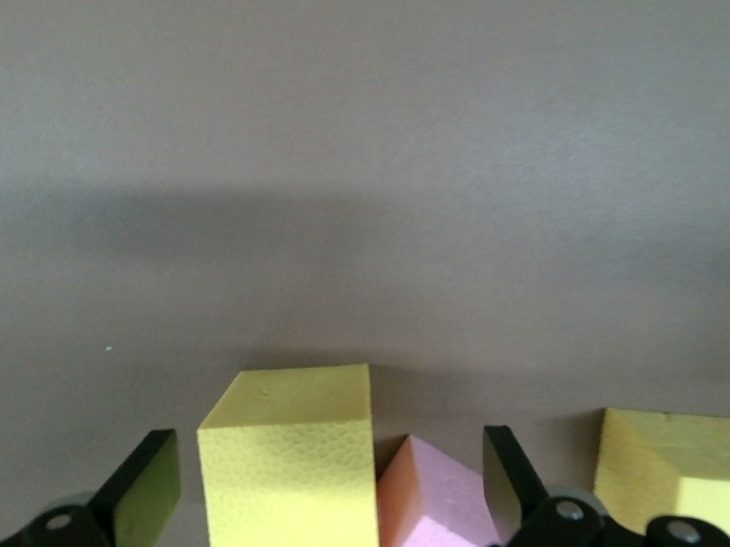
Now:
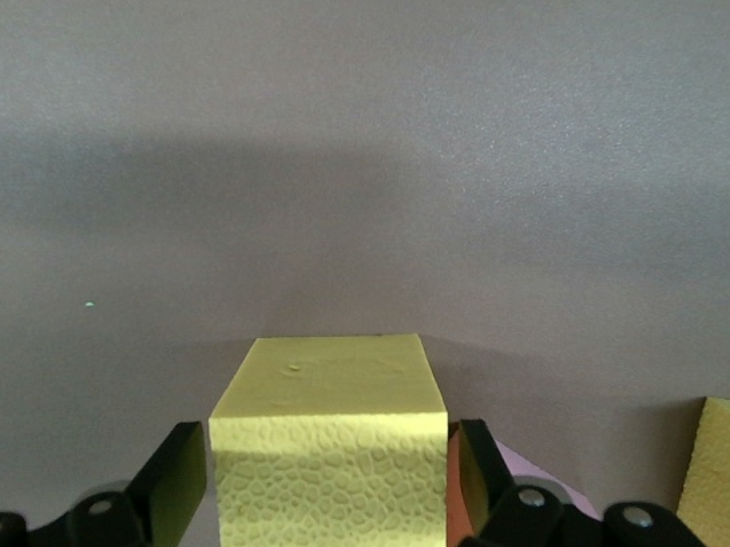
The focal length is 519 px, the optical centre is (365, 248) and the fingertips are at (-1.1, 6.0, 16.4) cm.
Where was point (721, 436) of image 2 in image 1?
[615, 439]
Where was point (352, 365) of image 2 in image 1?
[311, 390]
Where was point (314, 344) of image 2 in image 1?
[285, 374]
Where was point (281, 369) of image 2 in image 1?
[255, 394]
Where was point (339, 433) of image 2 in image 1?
[293, 438]
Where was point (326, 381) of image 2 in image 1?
[288, 402]
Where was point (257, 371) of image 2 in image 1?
[237, 395]
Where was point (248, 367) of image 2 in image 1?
[231, 392]
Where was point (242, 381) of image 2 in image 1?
[225, 403]
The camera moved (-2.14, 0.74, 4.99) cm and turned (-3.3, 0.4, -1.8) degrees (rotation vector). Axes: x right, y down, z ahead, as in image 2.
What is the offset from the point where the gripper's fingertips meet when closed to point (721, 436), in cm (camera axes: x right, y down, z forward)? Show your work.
In image 1: (615, 439)
Lens distortion: small
Corrected for the turn = (615, 439) rotated by (3.3, -0.4, 1.8) degrees = (600, 413)
Disparity in x = 600 − 721 = -121 px
Pixels from centre = 600 − 365 = 235 px
Depth = (focal length × move right − pixels from centre × move ahead) / disparity = (519 × (-2.14) − 235 × 4.99) / (-121) = (-1110.66 − 1172.65) / (-121) = -2283.31 / (-121) = 18.9 cm
Right of the camera ≈ 13.2 cm
Down from the camera ≈ 6.9 cm
From the fingertips = (right, down, depth) − fingertips = (13.2, 6.9, 18.9) − (-1.1, 6.0, 16.4) = (14.3, 0.9, 2.5) cm
Between the fingers? no
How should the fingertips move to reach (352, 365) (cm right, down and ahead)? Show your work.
In image 1: (311, 390)
Lens distortion: small
Corrected for the turn = (311, 390) rotated by (3.3, -0.4, 1.8) degrees = (304, 357)
Disparity in x = 304 − 352 = -48 px
Pixels from centre = 304 − 365 = -61 px
Depth = (focal length × move right − pixels from centre × move ahead) / disparity = (519 × (-2.14) − (-61) × 4.99) / (-48) = (-1110.66 − (-304.39)) / (-48) = -806.27 / (-48) = 16.8 cm
Right of the camera = (x − centre x) × depth / focal length = (352 − 365) × 16.8 / 519 = -0.4 cm
Down from the camera = (y − centre y) × depth / focal length = (365 − 248) × 16.8 / 519 = 3.8 cm
From the fingertips = (right, down, depth) − fingertips = (-0.4, 3.8, 16.8) − (-1.1, 6.0, 16.4) = (0.7, -2.2, 0.4) cm
Between the fingers? no
